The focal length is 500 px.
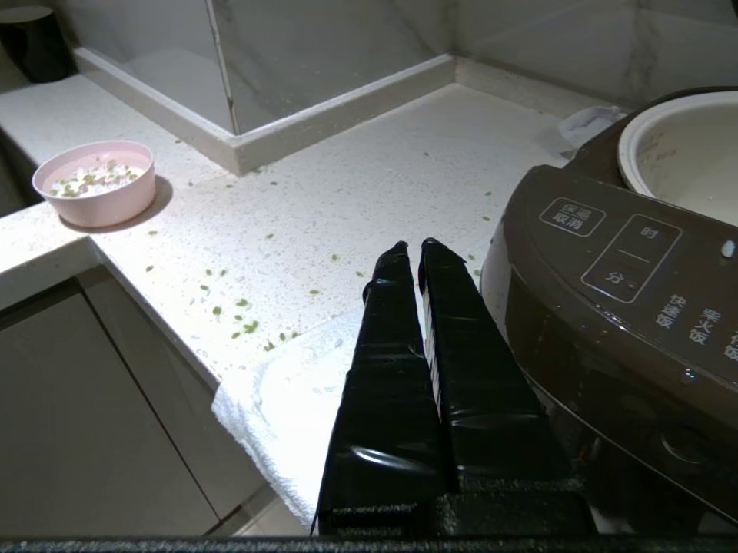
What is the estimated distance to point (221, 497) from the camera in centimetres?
97.4

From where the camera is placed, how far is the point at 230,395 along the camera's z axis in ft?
1.21

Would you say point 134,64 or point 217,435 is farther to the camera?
point 217,435

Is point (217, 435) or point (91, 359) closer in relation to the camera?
point (91, 359)

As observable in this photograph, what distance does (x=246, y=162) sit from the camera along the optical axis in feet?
1.98

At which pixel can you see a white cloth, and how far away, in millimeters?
[282,399], 363 millimeters

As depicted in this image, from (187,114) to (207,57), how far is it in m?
0.12

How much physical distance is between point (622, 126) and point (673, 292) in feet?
0.67

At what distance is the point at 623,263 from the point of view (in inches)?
7.26

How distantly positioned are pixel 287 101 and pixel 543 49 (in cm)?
37.0

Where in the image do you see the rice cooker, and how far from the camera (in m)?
(681, 323), 0.164 m

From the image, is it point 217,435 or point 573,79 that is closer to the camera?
point 573,79

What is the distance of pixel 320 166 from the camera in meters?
0.62

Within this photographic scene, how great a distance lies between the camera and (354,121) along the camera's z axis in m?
0.69

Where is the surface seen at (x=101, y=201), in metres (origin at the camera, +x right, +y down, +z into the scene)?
(-0.266, -0.075, 0.505)

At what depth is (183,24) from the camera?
553 mm

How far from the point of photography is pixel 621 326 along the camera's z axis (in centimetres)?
16.6

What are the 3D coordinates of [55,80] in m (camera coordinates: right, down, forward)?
(-0.516, -0.324, 0.837)

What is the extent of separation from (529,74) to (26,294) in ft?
2.29
